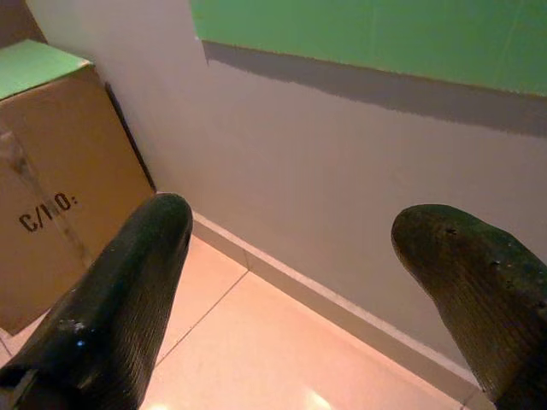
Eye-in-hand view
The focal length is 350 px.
Query: How far back from the lens is the point at [253, 311]? Give it in millimetres. Digits only.
Result: 788
Query: how far away is the point at [329, 26] from the camera in this shot
Give it in millimetres. Digits only.
Result: 348
Query: How far into the scene is the point at [419, 247], counting from the camera? Give it in millimetres. Digits only.
Result: 91
Query: Along the viewing direction, how far away is the point at [514, 161]? Give it in millimetres. Digits only.
Result: 318
Query: Tell me the distance between the camera and the point at [274, 378]. Give it in millimetres. Digits only.
Result: 690
